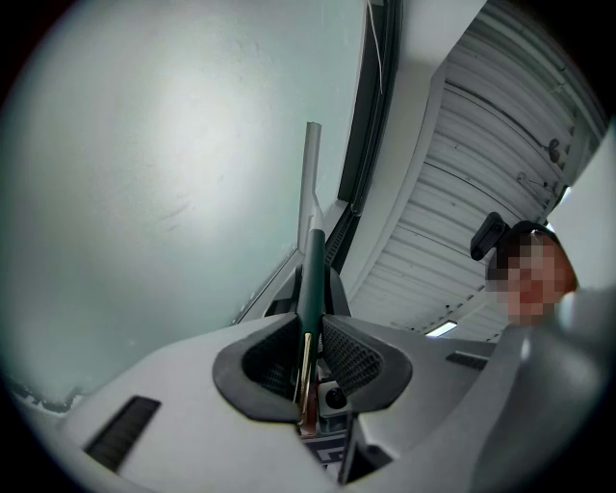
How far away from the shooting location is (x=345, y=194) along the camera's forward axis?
1.885 feet

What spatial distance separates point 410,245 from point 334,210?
152.6 cm

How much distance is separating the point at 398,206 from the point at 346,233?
1106 mm

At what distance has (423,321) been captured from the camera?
207.9 cm

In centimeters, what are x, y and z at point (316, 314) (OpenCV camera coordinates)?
(0.6, 5.0, 9.7)

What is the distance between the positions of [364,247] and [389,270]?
2.127 ft

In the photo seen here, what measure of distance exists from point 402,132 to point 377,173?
1.271ft

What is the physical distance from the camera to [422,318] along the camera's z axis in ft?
6.749

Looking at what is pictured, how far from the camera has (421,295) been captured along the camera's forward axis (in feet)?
6.023

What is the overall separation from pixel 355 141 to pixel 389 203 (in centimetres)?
94.7

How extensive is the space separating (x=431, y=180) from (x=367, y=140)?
122.2 cm

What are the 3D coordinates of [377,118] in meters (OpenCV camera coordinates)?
(0.217, -0.393, 0.344)

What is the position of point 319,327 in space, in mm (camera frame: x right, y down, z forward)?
(8, 59, 94)

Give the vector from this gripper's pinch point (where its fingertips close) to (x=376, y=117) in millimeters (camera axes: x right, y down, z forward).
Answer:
(205, -447, 232)

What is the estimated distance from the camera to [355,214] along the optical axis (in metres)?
0.572

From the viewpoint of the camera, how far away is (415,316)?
210.3 centimetres

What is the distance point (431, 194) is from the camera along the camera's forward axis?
1.141 m

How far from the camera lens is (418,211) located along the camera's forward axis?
1.298 metres

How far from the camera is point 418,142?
85.4cm
